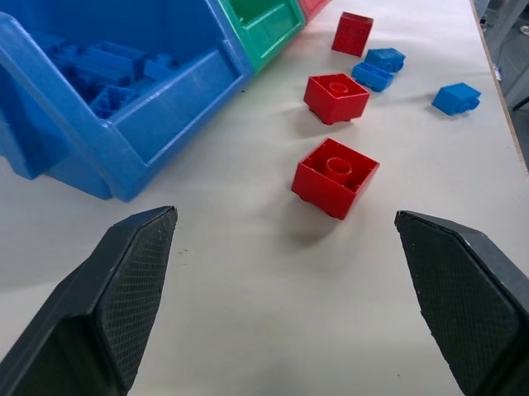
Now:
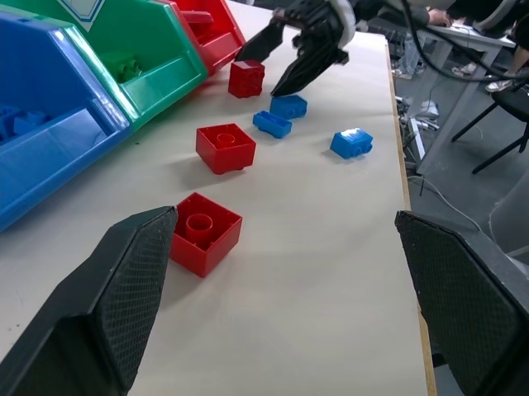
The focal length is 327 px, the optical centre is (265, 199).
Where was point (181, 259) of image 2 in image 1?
[319, 202]
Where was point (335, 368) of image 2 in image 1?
hidden
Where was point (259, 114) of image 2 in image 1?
[359, 65]
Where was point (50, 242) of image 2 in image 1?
[190, 180]
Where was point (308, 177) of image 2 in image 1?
[417, 132]
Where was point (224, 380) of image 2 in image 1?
[379, 314]
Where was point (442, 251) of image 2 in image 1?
on the gripper
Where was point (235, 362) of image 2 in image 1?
[386, 299]
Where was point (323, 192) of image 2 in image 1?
[434, 147]
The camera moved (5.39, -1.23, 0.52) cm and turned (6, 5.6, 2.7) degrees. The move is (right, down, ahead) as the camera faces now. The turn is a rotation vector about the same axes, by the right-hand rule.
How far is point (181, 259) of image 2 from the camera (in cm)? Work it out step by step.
Same point in image 1: (319, 202)
Lens distortion: small
Without the rotation = (319, 202) rotated by (-6, -5.6, -2.7) degrees = (288, 234)
Shift in x = 288 − 181 = 107 px
Pixels from centre = 288 − 265 = 23 px
Depth = (focal length × move right − pixels from centre × move ahead) ÷ shift = (327 × 5.39 − 23 × 0.52) ÷ 107 = (1762.53 − 11.96) ÷ 107 = 1750.57 ÷ 107 = 16.4 cm
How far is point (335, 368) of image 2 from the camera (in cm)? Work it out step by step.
Same point in image 1: hidden, so can't triangulate
Estimated depth ≈ 14.0 cm
